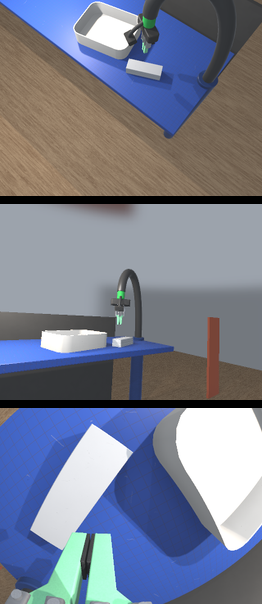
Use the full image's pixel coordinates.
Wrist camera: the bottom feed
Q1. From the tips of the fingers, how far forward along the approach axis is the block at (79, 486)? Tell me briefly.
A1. About 7.7 cm along the axis.

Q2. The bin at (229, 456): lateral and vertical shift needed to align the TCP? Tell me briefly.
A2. Correction is 21.0 cm to the right and 6.2 cm up.

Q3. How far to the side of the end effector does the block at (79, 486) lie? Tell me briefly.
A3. Around 2.0 cm to the left.

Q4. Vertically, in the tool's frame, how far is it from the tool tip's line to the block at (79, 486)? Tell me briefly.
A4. 1.8 cm up relative to the gripper axis.

